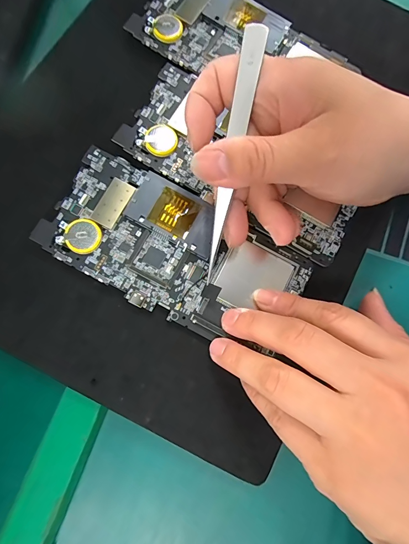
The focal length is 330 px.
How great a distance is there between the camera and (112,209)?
0.635 feet

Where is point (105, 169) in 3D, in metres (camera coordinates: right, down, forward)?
(-0.060, -0.063, 0.201)

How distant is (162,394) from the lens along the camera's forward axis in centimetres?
18.5

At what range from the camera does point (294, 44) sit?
0.772 ft

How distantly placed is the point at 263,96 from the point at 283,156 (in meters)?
0.032

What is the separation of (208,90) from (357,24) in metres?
0.183

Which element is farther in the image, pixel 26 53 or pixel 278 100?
pixel 26 53

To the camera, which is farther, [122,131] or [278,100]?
[122,131]

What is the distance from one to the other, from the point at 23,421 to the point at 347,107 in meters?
0.237

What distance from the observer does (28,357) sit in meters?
0.183

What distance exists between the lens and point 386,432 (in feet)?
0.410

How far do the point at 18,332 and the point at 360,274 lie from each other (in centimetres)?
21.8

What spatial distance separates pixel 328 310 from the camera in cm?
16.6

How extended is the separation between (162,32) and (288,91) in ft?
0.421

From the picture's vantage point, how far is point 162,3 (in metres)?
0.229

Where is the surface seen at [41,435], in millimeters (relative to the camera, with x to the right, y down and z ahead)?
(-95, 96, 192)

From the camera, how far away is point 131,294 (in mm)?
190

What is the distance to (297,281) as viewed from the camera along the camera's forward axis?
8.08 inches

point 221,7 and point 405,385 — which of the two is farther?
point 221,7

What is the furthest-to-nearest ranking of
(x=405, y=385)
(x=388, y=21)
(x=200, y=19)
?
(x=388, y=21) > (x=200, y=19) > (x=405, y=385)

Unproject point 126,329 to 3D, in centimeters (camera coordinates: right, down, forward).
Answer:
(-4.6, 3.4, 19.4)

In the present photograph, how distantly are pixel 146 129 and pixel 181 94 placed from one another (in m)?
0.036

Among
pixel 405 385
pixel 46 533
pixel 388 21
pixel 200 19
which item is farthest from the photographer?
pixel 388 21
